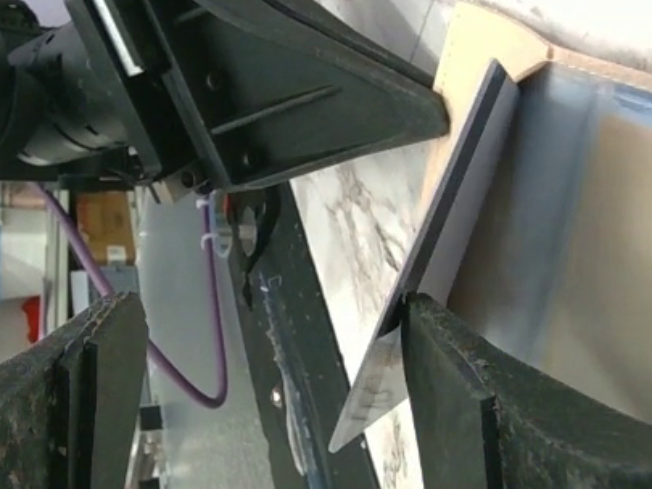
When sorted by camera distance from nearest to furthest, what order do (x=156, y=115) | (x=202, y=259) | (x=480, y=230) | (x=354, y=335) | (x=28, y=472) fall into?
(x=28, y=472) < (x=480, y=230) < (x=156, y=115) < (x=354, y=335) < (x=202, y=259)

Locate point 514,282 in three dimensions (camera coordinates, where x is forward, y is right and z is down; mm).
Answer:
(176, 46, 9)

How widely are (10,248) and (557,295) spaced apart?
2596 mm

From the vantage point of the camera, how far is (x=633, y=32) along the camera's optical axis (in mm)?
155

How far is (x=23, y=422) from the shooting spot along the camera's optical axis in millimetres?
83

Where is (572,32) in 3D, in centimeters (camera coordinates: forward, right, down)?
(17.3, 6.1, -5.3)

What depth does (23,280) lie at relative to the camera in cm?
246.2

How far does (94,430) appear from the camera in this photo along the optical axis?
0.357 ft

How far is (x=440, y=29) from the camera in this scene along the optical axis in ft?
0.758

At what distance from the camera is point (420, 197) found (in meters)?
0.246

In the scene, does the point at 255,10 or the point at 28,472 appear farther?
the point at 255,10

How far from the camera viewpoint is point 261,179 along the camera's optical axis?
0.792 ft

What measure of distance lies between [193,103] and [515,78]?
108mm

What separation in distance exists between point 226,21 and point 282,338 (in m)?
0.212

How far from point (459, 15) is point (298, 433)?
0.770ft

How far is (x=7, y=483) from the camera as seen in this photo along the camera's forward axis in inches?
3.08

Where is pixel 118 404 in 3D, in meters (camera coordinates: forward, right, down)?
(0.123, -0.037, 0.028)

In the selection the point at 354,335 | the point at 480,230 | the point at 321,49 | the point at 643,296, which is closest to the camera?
the point at 643,296

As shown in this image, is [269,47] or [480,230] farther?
[269,47]

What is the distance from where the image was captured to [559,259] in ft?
0.533

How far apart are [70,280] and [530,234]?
2414mm

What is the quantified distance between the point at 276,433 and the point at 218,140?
0.217 metres
